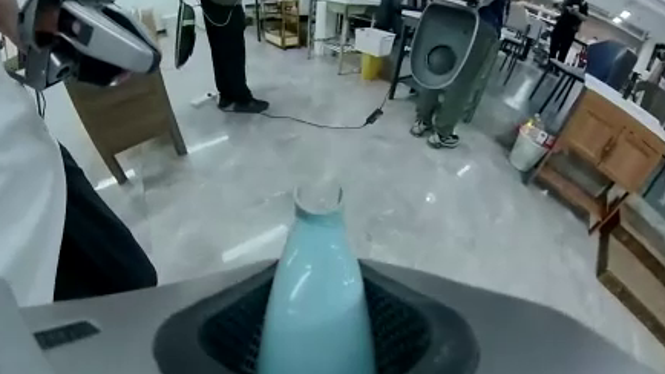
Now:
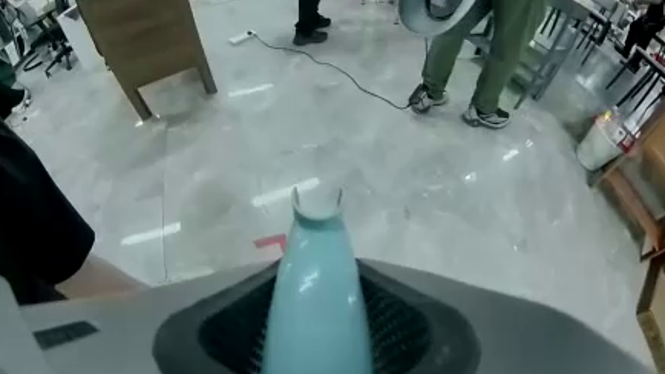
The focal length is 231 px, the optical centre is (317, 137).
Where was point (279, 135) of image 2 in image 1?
[250, 187]
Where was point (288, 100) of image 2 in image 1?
[254, 154]
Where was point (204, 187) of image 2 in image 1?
[189, 241]
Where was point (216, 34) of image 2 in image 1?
[179, 97]
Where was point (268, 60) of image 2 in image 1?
[230, 120]
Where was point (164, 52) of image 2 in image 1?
[139, 117]
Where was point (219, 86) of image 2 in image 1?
[189, 147]
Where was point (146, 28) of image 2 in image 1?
[122, 98]
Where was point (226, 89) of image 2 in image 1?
[195, 150]
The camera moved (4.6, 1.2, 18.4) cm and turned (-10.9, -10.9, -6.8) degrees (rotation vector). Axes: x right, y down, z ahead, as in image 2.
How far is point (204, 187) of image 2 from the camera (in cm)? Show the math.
Match in image 1: (189, 241)
Lens distortion: too large to triangulate
Depth by eye: about 91.0 cm
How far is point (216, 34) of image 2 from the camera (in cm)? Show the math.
Match in image 1: (179, 97)
Lens distortion: too large to triangulate
Depth by eye: about 192.9 cm
